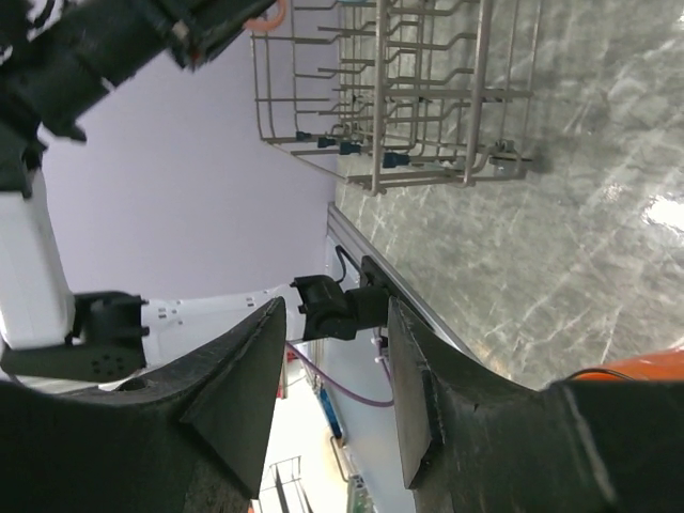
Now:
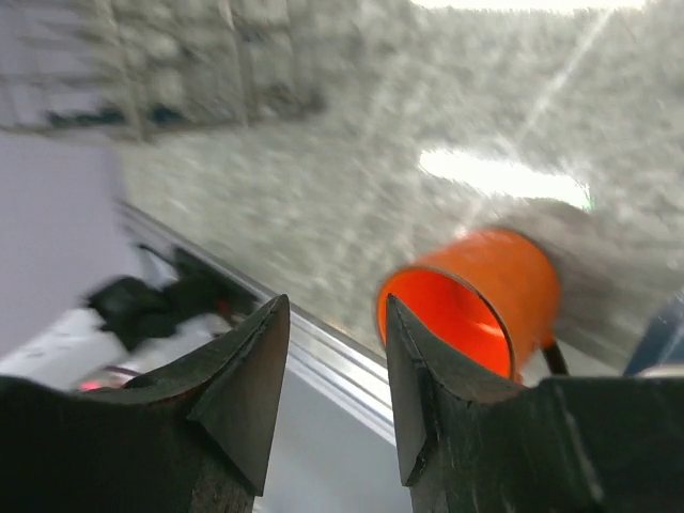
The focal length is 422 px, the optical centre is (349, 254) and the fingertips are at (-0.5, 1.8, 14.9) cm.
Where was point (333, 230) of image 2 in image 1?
[525, 288]
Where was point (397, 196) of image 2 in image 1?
[609, 276]
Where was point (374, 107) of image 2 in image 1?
[605, 181]
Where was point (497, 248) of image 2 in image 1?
out of view
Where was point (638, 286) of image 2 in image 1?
out of view
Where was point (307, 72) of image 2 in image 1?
[537, 129]
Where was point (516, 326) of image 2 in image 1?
out of view
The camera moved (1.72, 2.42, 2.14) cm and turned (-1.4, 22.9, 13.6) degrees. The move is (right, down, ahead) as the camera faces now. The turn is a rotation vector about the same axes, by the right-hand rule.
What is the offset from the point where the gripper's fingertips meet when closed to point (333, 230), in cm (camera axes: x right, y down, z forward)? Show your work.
Match in image 1: (525, 288)
Lens distortion: small
With the camera's turn undone = (525, 288) rotated by (1.4, -22.9, -13.6) degrees = (350, 256)
Shift in y = 256 - 230 = 26 px
Pixels from centre = 256 - 254 = 2 px
Depth = (focal length * move down - pixels from centre * move ahead) / shift = (422 * 2.42 - 2 * 2.14) / 26 = (1021.24 - 4.28) / 26 = 1016.96 / 26 = 39.1 cm
Right of the camera = (x - centre x) * depth / focal length = (333 - 349) * 39.1 / 422 = -1.5 cm
Down from the camera = (y - centre y) * depth / focal length = (230 - 254) * 39.1 / 422 = -2.2 cm
From the fingertips = (right, down, depth) - fingertips = (-1.5, -2.2, 39.1) - (-0.5, 1.8, 14.9) = (-1.0, -4.0, 24.2) cm
Between the fingers? no
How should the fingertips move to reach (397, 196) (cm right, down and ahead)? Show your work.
Match in image 1: (609, 276)
Lens distortion: small
With the camera's turn undone = (609, 276) rotated by (1.4, -22.9, -13.6) degrees = (412, 228)
Shift in y = 228 - 196 = 32 px
Pixels from centre = 228 - 254 = -26 px
Depth = (focal length * move down - pixels from centre * move ahead) / shift = (422 * 2.42 - (-26) * 2.14) / 32 = (1021.24 - (-55.64)) / 32 = 1076.88 / 32 = 33.7 cm
Right of the camera = (x - centre x) * depth / focal length = (397 - 349) * 33.7 / 422 = 3.8 cm
Down from the camera = (y - centre y) * depth / focal length = (196 - 254) * 33.7 / 422 = -4.6 cm
From the fingertips = (right, down, depth) - fingertips = (3.8, -4.6, 33.7) - (-0.5, 1.8, 14.9) = (4.3, -6.4, 18.8) cm
Between the fingers? no
